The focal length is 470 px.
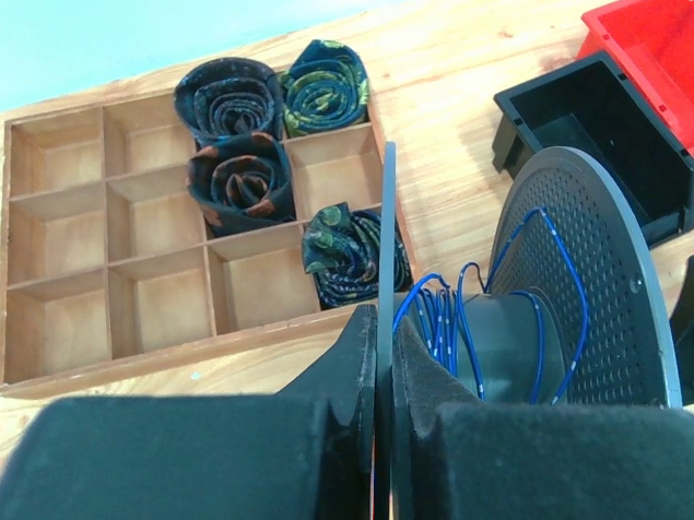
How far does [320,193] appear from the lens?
0.473 m

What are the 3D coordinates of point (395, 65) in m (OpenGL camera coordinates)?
(0.054, 0.218, -0.526)

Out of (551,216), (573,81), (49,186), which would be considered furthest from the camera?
(49,186)

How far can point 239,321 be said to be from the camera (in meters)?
0.433

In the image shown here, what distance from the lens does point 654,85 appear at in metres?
0.487

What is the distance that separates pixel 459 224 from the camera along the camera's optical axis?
454 millimetres

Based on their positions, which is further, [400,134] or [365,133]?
[400,134]

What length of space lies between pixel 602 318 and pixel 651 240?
335 mm

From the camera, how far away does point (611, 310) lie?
0.407 feet

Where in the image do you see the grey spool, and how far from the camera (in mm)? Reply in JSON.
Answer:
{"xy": [588, 271], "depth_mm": 139}

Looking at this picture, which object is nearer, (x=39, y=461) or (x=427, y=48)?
(x=39, y=461)

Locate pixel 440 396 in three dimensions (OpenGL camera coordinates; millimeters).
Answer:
(17, -24, -82)

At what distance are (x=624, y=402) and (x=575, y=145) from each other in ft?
1.379

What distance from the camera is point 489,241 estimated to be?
0.445 meters

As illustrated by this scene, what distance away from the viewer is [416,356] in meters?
0.102

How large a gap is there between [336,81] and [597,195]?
1.259ft

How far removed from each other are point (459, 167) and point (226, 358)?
290 millimetres

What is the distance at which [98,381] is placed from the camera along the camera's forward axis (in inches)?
16.41
